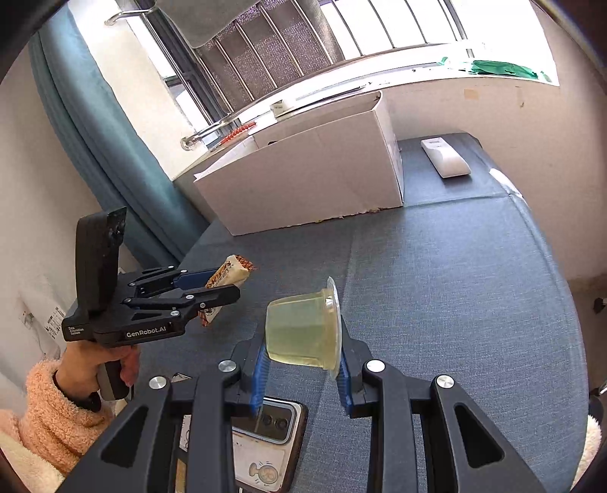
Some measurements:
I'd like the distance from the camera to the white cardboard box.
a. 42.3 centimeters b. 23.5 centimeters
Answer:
b. 23.5 centimeters
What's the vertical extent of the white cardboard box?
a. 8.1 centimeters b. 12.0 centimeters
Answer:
b. 12.0 centimeters
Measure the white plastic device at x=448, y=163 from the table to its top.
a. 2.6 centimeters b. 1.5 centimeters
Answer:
a. 2.6 centimeters
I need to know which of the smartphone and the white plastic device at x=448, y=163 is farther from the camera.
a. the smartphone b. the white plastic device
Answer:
b. the white plastic device
